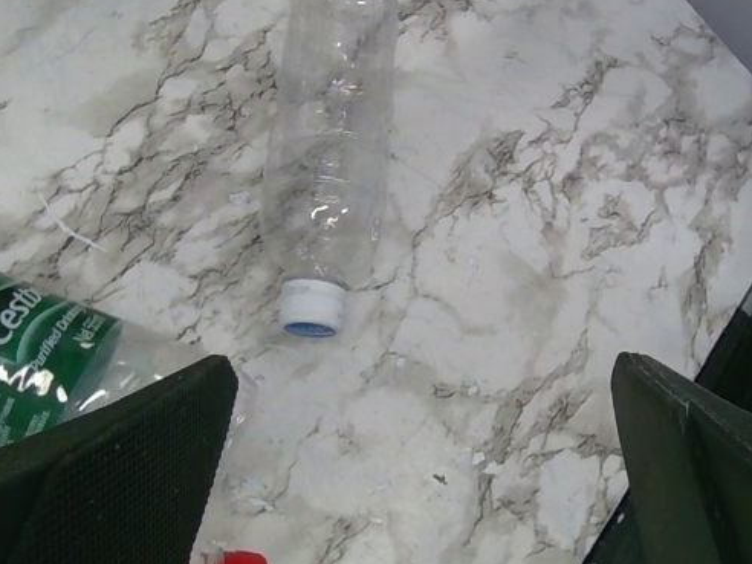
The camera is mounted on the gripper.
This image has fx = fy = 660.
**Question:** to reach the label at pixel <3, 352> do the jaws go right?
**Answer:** No.

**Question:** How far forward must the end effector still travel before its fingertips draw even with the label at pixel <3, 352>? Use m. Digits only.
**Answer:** 0.048

